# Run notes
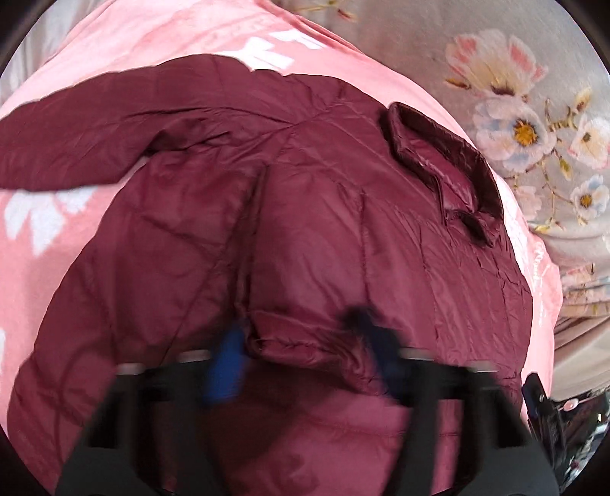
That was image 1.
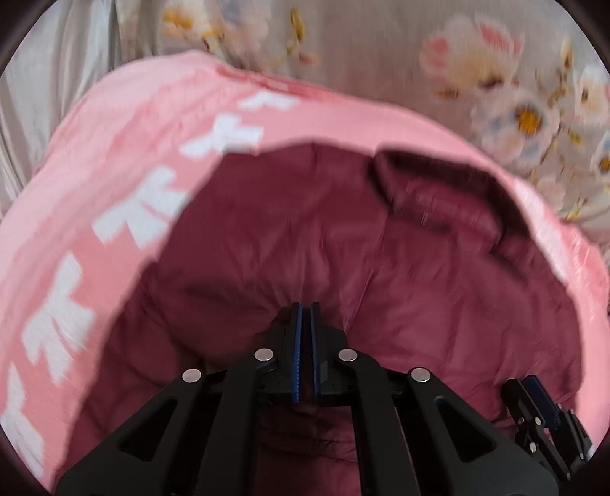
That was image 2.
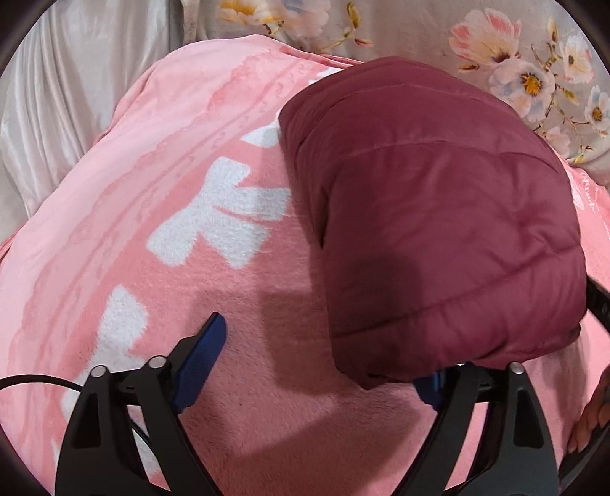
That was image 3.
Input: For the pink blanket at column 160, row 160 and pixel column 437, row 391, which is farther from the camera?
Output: The pink blanket at column 160, row 160 lies farther out.
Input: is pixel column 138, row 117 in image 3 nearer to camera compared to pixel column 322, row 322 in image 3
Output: Nope
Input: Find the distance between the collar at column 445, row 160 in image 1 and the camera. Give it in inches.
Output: Depth: 11.4in.
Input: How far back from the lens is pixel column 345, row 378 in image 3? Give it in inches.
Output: About 4.0in.
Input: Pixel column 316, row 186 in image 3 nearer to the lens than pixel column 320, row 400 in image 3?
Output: Nope
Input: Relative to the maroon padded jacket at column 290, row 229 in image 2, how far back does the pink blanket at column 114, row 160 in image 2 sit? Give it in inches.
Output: Looks like 2.1in.
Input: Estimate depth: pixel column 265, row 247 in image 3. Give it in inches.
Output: It's roughly 5.9in from the lens.
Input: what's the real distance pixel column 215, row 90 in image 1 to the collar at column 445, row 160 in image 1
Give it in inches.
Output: 12.5in or so.
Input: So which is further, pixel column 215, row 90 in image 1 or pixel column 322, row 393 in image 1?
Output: Pixel column 215, row 90 in image 1 lies farther out.
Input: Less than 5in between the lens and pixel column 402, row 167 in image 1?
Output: Nope
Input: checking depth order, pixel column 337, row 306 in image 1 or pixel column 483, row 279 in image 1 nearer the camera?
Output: Pixel column 337, row 306 in image 1 is nearer.
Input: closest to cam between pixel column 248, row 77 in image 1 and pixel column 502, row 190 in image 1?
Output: That would be pixel column 248, row 77 in image 1.
